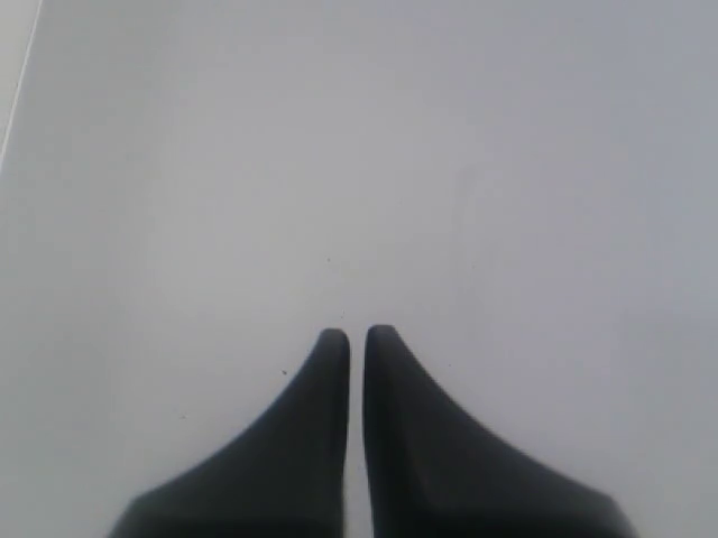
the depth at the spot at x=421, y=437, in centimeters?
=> I'd say 7.3 centimeters.
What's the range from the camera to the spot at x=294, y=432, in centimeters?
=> It's roughly 7.4 centimeters from the lens.
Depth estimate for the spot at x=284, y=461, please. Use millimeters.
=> Depth: 66 millimeters.
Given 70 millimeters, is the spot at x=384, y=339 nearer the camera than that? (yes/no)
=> no
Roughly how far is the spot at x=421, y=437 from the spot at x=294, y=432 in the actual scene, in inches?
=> Looks like 0.7 inches.
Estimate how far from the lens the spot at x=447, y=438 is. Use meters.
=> Approximately 0.073 meters.
